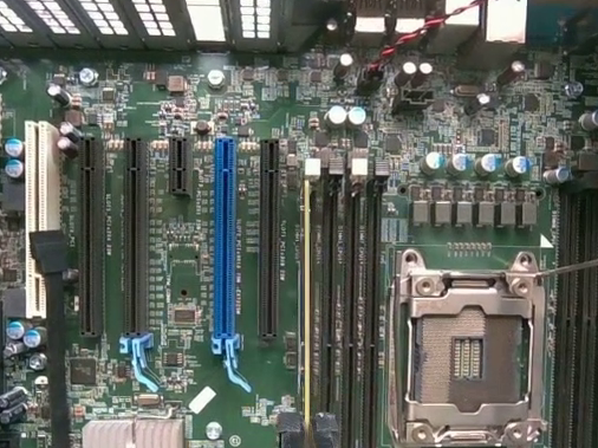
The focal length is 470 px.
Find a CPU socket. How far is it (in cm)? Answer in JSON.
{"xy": [469, 348], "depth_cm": 22.2}
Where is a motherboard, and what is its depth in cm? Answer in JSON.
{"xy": [188, 284], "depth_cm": 21.8}
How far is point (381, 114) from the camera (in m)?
0.22
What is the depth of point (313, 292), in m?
0.22
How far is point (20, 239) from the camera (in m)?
0.21
